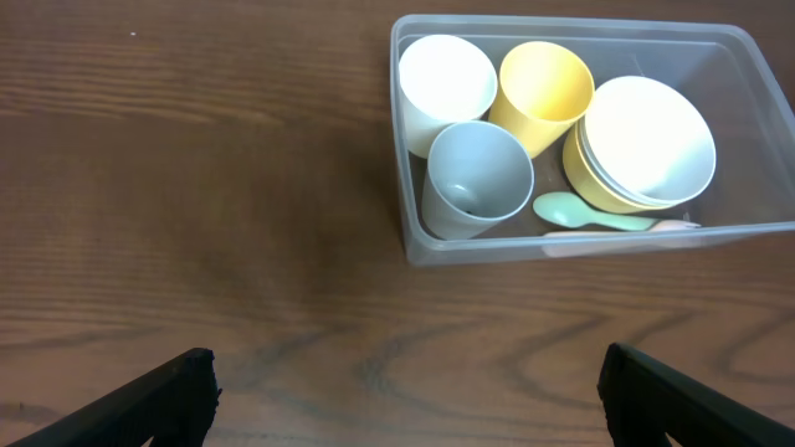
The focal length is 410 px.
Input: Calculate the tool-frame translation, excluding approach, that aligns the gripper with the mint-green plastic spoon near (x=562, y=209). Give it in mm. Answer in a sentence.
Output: The sideways and vertical offset from the gripper's axis to the mint-green plastic spoon near (x=562, y=209) is 145mm to the right and 75mm down.
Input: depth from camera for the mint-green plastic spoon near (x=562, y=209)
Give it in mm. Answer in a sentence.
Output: The mint-green plastic spoon near (x=562, y=209) lies at roughly 361mm from the camera.
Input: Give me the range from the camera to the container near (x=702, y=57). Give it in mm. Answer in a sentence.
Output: Looking through the camera, the container near (x=702, y=57) is about 358mm away.
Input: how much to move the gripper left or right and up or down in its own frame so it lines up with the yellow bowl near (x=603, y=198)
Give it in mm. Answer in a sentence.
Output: The alignment correction needed for the yellow bowl near (x=603, y=198) in the gripper's frame is 173mm to the right and 58mm down.
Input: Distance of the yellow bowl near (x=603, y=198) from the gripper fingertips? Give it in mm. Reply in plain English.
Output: Straight-line range from the fingertips to the yellow bowl near (x=603, y=198): 307mm.
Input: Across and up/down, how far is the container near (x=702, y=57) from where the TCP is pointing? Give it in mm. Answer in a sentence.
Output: The alignment correction needed for the container near (x=702, y=57) in the gripper's frame is 271mm to the right and 49mm up.
